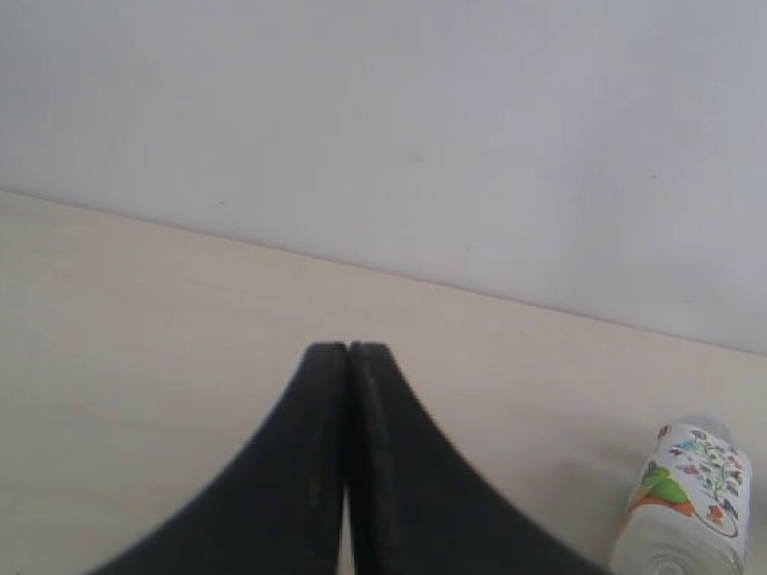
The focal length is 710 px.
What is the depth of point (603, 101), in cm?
64.2
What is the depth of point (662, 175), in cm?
67.6
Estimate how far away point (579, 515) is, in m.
0.457
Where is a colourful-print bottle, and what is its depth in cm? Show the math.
Location: (686, 517)
Edge pixels: (631, 496), (749, 506)
Span in the image = √((749 − 631)² + (506 − 496)²) = 118 px
Physical span ≈ 7.0 cm
Distance = focal length × physical span ÷ span in the image = 710 × 7.0 ÷ 118 = 42.1 cm
